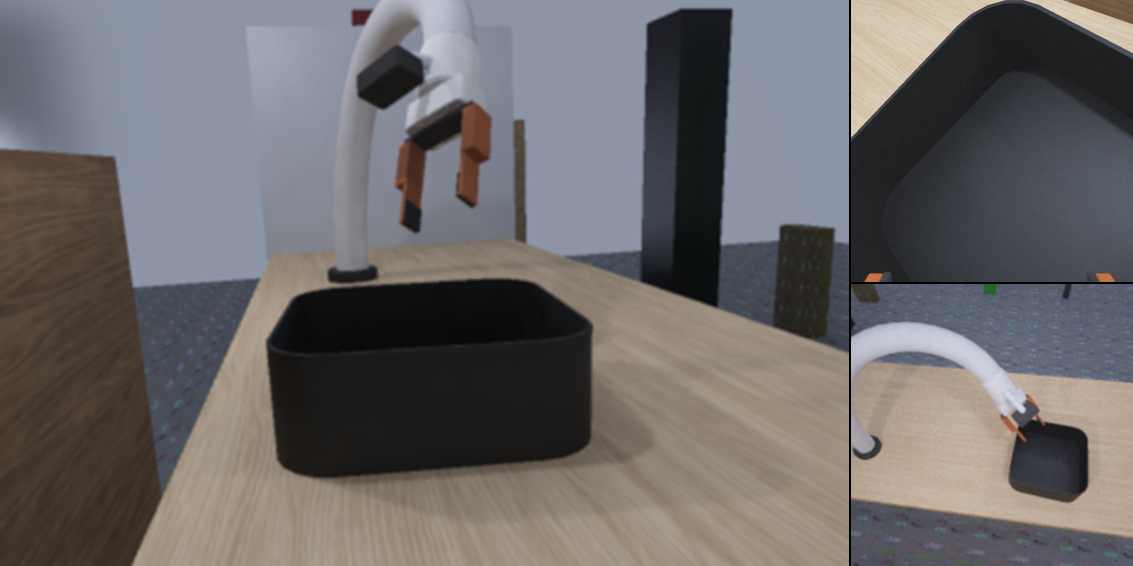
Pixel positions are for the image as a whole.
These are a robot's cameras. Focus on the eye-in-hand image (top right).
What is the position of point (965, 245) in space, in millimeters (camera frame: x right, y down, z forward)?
(-22, 86, 270)

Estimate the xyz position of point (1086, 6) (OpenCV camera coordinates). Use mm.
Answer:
(247, -352, 891)

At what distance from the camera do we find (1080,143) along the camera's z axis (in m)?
0.269

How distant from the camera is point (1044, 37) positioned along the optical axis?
26.4cm

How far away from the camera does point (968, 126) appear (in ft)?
1.031

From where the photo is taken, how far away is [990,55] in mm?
294

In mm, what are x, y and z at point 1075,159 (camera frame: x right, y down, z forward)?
(65, 15, 265)

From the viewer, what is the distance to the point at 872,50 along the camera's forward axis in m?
0.414

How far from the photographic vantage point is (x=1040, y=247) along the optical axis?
0.249 metres

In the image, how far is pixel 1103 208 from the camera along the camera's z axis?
0.244 m

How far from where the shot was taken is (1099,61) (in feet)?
0.748

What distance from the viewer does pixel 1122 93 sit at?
0.240 metres
